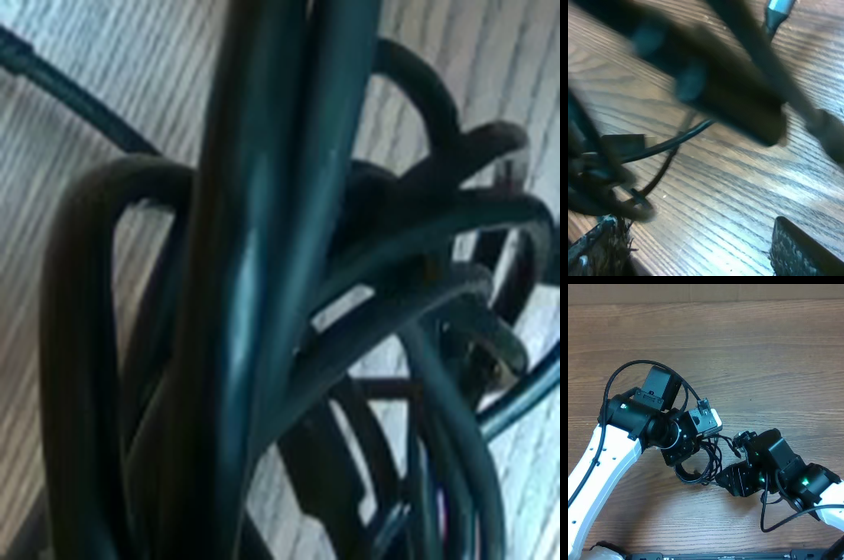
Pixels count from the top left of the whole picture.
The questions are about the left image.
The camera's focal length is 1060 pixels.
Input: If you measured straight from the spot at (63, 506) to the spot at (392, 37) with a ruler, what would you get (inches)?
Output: 8.2 in.
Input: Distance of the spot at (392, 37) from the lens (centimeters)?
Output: 26.7 cm.
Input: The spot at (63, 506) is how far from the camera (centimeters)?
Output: 7.7 cm.
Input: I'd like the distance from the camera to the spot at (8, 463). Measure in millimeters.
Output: 256 mm.
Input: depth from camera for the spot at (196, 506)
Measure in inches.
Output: 3.1 in.
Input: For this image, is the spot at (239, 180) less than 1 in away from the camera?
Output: No.
